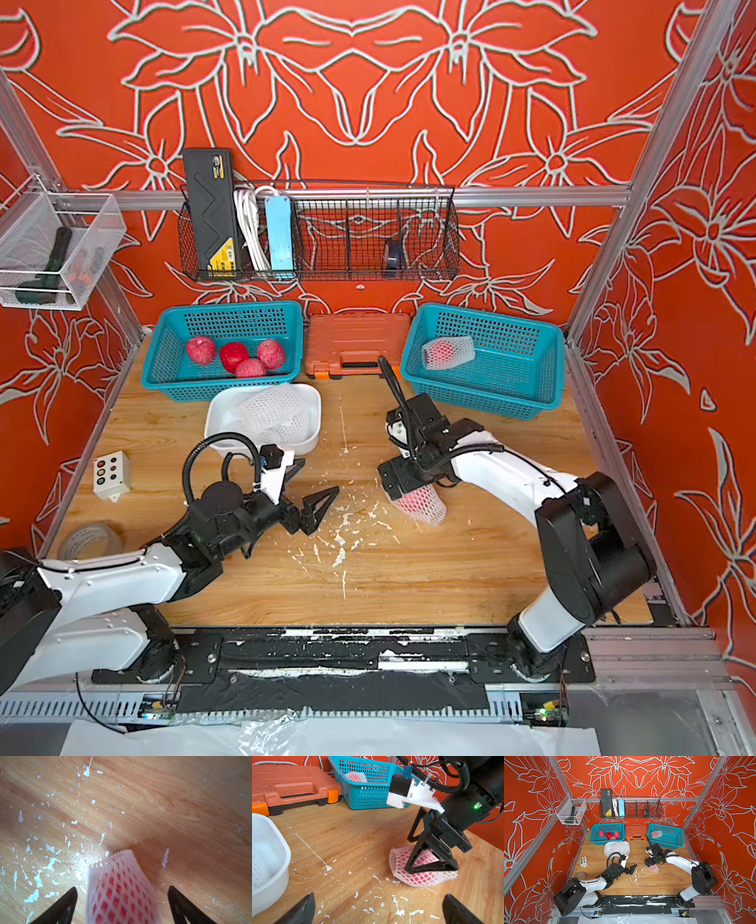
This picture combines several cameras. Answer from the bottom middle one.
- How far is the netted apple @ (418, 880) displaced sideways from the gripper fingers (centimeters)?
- Estimate: 7.4 cm to the right.
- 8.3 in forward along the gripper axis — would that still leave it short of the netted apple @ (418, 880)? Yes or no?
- No
